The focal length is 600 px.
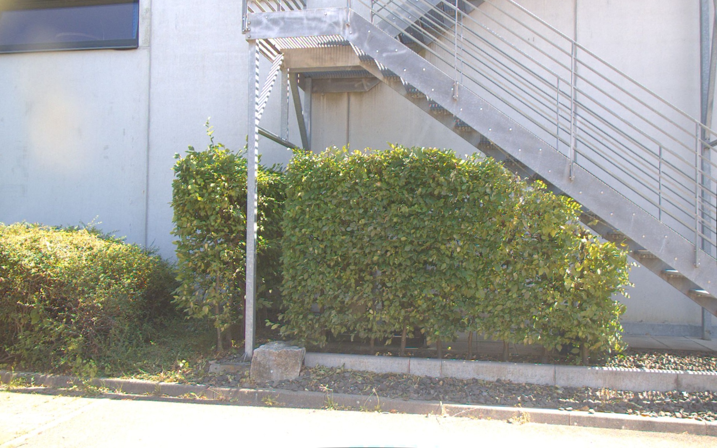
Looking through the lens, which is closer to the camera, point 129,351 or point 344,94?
point 129,351

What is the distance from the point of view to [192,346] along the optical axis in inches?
243

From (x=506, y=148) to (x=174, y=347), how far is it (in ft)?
12.6

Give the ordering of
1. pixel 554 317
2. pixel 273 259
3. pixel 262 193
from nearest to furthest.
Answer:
pixel 554 317
pixel 262 193
pixel 273 259

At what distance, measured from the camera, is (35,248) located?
6.21 meters

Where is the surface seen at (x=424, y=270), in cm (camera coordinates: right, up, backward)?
(55, -43, -549)

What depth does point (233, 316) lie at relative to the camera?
604cm

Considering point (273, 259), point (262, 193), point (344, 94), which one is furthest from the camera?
point (344, 94)

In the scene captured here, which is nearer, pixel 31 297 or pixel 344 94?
pixel 31 297

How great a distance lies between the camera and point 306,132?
7767mm

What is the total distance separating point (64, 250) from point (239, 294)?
2.01m

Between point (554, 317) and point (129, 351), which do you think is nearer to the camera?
point (554, 317)

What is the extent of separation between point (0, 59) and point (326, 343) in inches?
262

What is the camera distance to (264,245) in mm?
6218

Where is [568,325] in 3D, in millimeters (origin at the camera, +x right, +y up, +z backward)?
(1821, -894, -5384)

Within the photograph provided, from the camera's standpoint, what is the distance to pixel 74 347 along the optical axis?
5.72m

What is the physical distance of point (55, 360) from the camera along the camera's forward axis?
5822 mm

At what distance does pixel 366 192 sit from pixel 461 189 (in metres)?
0.85

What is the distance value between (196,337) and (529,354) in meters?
3.51

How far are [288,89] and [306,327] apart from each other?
3567mm

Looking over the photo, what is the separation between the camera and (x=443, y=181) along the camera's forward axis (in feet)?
18.4

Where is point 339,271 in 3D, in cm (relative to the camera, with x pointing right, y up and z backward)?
(-23, -45, -559)

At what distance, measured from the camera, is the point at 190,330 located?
6718 millimetres
